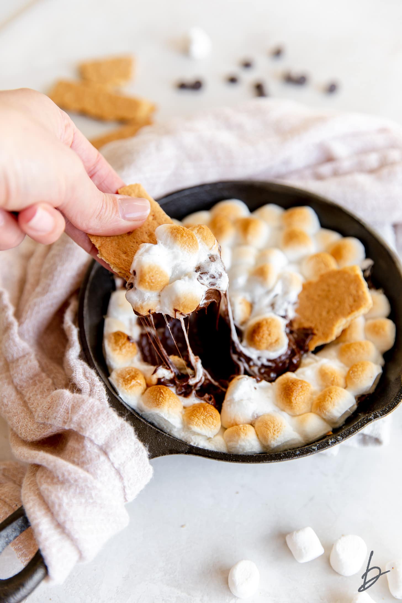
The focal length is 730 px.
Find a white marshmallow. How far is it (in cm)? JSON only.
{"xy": [304, 544], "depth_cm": 39.2}
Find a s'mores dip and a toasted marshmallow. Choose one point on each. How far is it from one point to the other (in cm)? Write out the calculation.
S'mores dip: pixel (246, 327), depth ~ 43.0 cm
Toasted marshmallow: pixel (246, 401), depth ~ 40.0 cm
Offset in the image plane ~ 3.9 cm
Depth offset = 43.0 - 40.0 = 3.0 cm
Straight-line distance = sqrt(offset in the image plane**2 + depth offset**2) = sqrt(3.9**2 + 3.0**2) = 4.9 cm
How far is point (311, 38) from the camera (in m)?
0.622
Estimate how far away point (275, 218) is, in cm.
47.1
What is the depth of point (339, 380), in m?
0.409
